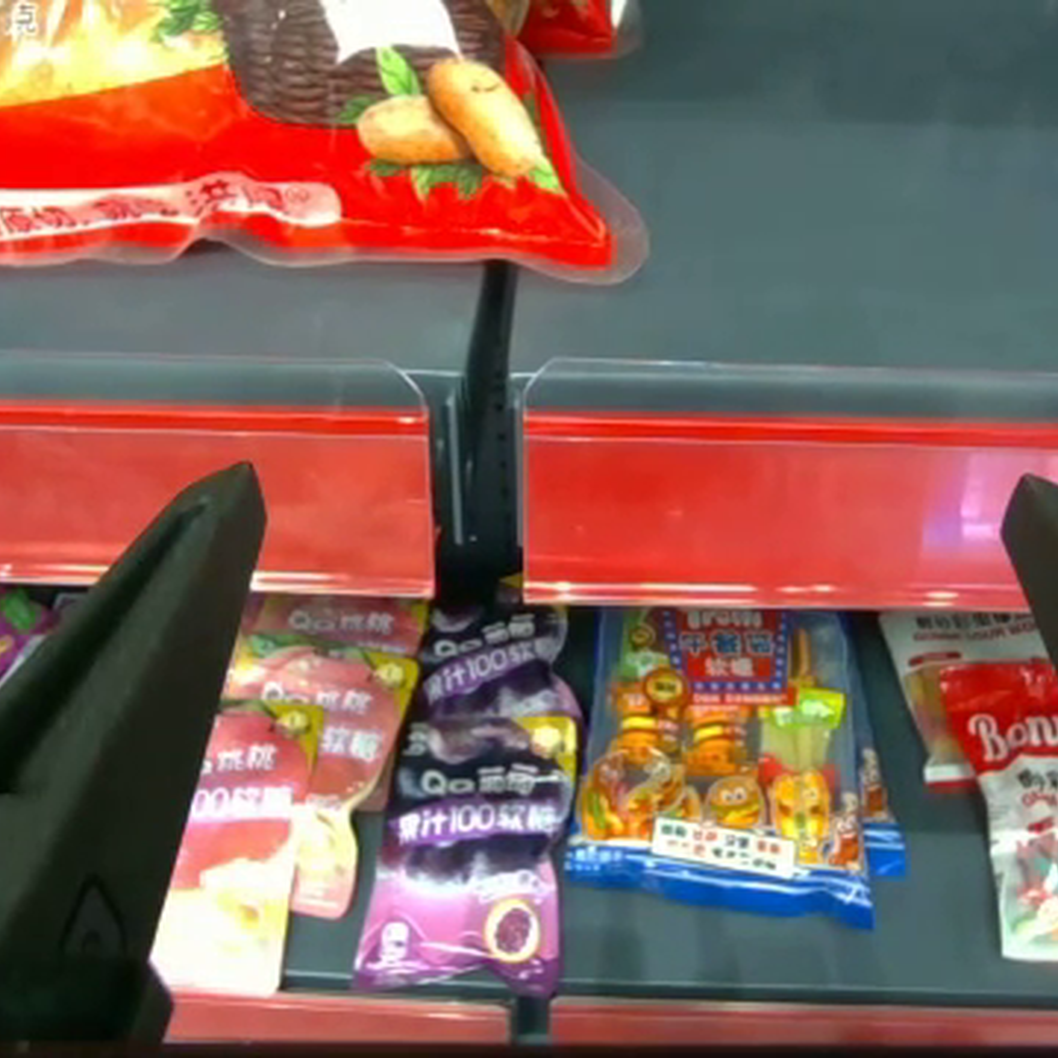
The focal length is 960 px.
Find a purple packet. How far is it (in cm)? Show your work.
Location: (462, 906)
Opposite edges: (456, 973), (477, 718)
Size in pixels = √((477 − 456)² + (973 − 718)²) = 256 px
True size ≈ 15.3 cm
Distance = focal length × true size / size in pixels = 960 × 15.3 / 256 = 57.4 cm
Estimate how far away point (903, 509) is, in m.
0.223
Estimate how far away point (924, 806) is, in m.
0.587
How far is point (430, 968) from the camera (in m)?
0.533
